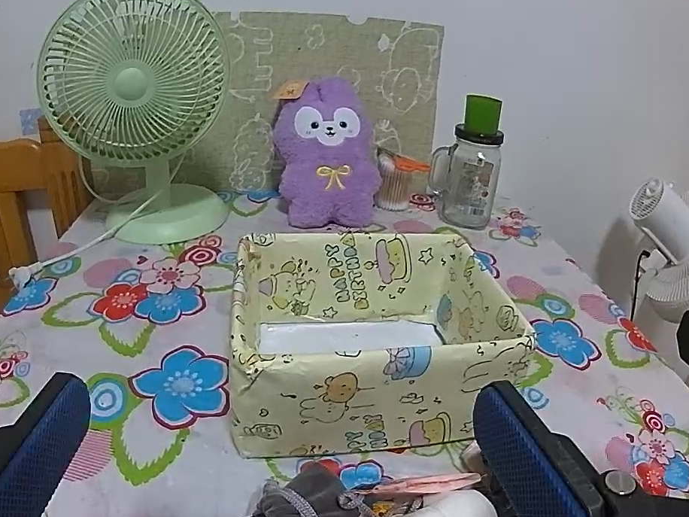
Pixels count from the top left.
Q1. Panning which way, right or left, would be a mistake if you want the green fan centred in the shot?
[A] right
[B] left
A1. A

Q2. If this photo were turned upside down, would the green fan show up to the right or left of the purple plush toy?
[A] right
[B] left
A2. A

